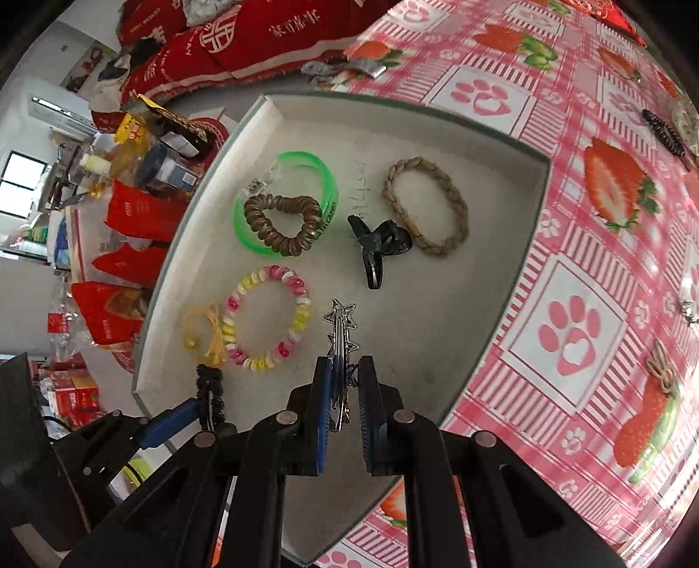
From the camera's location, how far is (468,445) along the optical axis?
0.210 ft

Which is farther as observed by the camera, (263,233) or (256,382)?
(256,382)

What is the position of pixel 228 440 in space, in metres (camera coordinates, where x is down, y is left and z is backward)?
(0.044, 0.035, -0.069)

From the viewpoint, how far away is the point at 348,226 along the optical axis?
158mm

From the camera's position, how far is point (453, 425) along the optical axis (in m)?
0.13

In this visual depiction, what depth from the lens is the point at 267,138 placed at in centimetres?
19.2

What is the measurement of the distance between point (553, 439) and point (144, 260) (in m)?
0.52

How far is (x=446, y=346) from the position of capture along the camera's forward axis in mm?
133

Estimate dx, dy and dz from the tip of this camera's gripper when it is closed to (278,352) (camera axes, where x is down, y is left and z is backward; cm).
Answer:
(-0.4, 4.0, -2.9)

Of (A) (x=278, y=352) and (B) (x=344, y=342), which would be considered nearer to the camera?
(B) (x=344, y=342)

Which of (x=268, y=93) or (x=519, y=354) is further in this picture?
(x=268, y=93)

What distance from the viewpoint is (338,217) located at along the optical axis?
0.16 m

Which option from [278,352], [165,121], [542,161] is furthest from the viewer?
[165,121]

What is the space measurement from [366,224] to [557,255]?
0.12 metres

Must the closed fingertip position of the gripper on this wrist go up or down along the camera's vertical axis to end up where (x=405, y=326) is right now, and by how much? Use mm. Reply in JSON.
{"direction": "up", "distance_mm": 22}

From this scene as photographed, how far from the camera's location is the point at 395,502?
5.39 inches

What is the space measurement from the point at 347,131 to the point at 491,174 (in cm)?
10.2

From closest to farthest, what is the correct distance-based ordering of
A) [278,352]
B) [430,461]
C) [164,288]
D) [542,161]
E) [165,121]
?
[430,461]
[542,161]
[278,352]
[164,288]
[165,121]

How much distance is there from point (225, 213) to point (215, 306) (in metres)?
0.08

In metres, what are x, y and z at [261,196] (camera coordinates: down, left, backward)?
(-0.066, 0.053, -0.160)

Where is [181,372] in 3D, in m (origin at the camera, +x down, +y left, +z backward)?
(0.064, 0.140, -0.198)

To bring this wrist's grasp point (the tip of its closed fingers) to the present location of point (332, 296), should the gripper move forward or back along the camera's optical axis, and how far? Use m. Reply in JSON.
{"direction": "forward", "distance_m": 0.027}

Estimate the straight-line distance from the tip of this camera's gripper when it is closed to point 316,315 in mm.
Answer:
44

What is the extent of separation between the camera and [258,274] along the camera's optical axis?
170 mm

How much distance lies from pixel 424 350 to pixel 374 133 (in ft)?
0.47

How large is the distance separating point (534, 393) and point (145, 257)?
0.48 m

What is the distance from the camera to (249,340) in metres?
0.17
